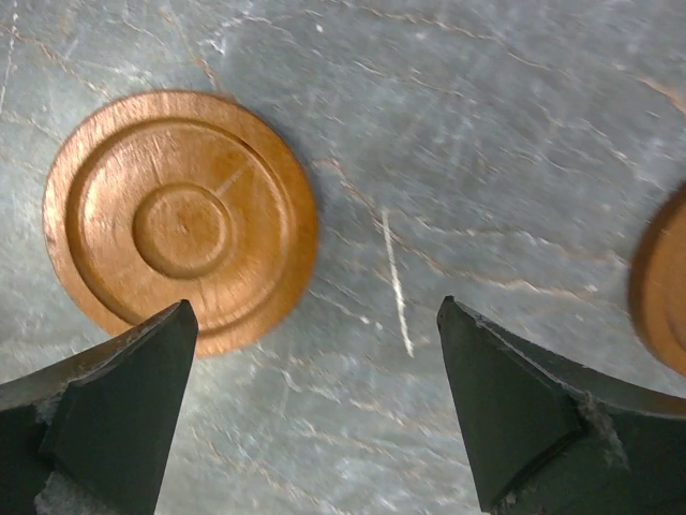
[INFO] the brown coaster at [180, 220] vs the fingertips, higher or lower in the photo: higher
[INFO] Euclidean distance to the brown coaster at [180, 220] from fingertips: 77 millimeters
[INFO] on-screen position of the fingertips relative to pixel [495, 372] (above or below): above
